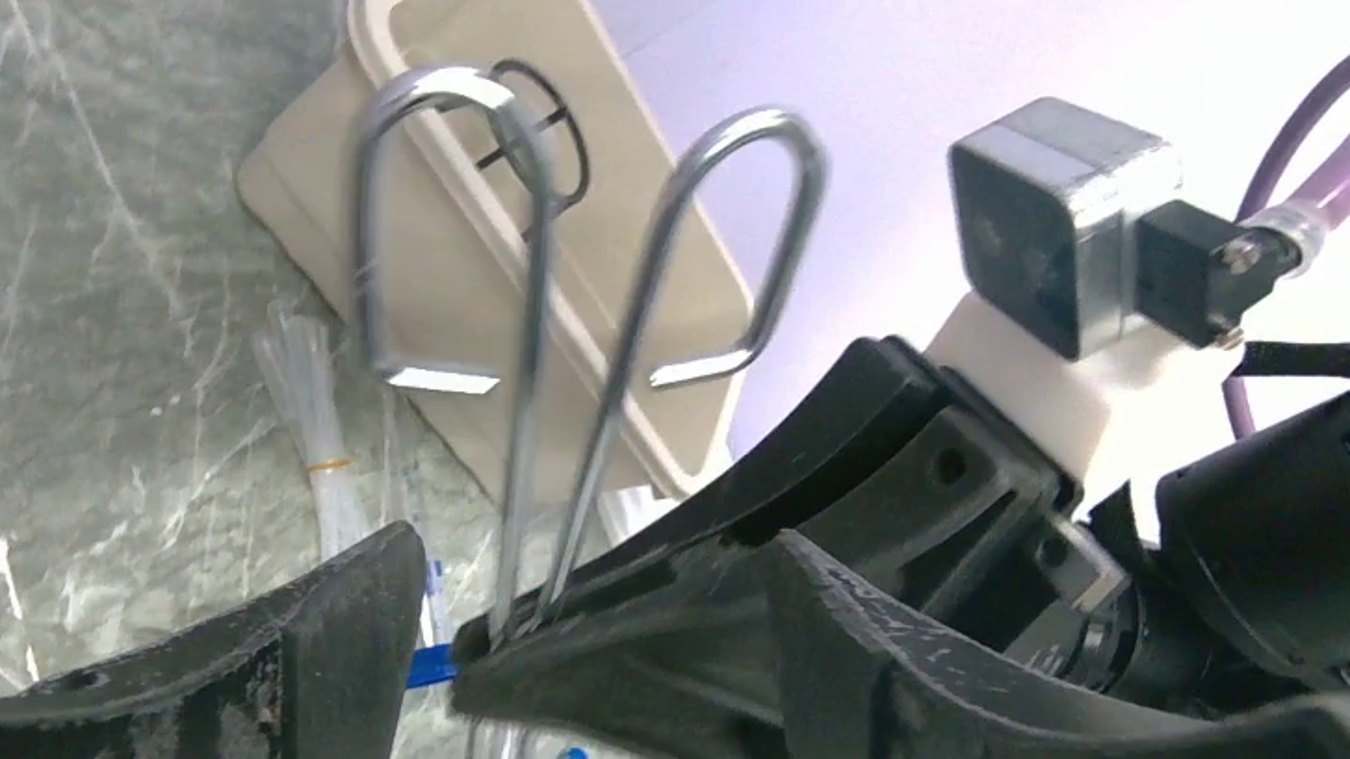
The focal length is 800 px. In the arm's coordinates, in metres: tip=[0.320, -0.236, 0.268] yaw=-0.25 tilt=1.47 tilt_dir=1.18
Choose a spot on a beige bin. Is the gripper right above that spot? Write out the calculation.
Beige bin: at (455, 212)
Spot straight below the gripper: (17, 696)
Error right in the image: about 0.056 m
Error up in the image: about 0.204 m
Image right, in the arm's axes = (cos(yaw), sin(yaw)) = (cos(-0.25), sin(-0.25)) = (0.969, -0.247)
Image up, in the arm's axes = (-sin(yaw), cos(yaw)) = (0.247, 0.969)
Move = error right * image right + error up * image up = 0.056 * (0.969, -0.247) + 0.204 * (0.247, 0.969) = (0.105, 0.184) m
Goal = tip + move = (0.320, -0.236) + (0.105, 0.184) = (0.425, -0.052) m
Distance to move = sqrt(0.105^2 + 0.184^2) = 0.212 m
Lined up (within 0.02 m)? 0.212 >= 0.02, so no
